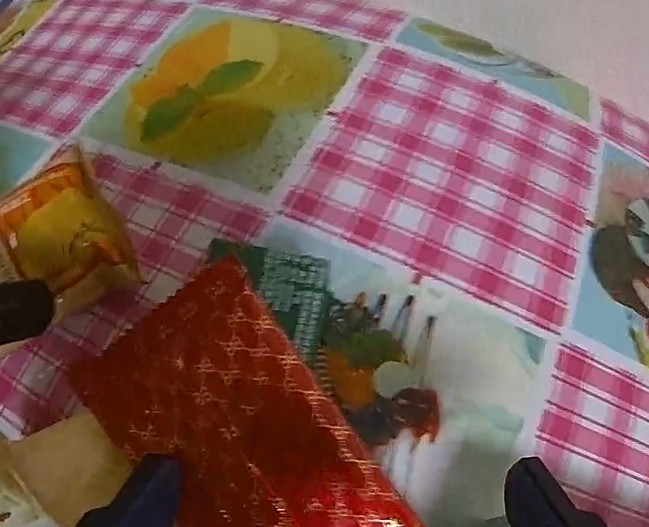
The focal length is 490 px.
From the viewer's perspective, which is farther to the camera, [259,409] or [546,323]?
[546,323]

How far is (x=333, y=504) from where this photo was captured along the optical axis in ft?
0.36

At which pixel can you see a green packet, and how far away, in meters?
[298, 284], 0.150 meters

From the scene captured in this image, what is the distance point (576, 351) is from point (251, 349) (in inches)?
5.11

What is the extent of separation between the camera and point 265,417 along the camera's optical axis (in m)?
0.12

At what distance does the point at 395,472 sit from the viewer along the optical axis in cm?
14.6

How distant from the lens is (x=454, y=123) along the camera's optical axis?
0.22 meters

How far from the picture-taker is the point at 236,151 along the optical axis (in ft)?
0.70

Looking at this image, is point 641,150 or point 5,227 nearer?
point 5,227

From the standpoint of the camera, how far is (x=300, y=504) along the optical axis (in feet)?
0.36

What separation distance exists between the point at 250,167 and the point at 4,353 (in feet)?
0.42

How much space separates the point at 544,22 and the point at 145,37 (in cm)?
23.5

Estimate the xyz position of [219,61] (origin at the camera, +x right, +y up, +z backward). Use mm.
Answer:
(-57, 111, -245)

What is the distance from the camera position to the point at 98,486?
11.2 cm

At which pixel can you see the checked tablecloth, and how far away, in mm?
(448,166), 212 mm

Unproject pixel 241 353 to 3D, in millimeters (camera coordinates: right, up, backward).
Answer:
(-21, -23, -121)

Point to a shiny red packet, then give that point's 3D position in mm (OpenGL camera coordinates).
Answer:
(267,457), at (-15, -48, -113)

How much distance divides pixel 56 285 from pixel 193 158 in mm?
88

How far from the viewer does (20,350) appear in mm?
160

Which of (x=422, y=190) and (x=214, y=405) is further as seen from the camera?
(x=422, y=190)
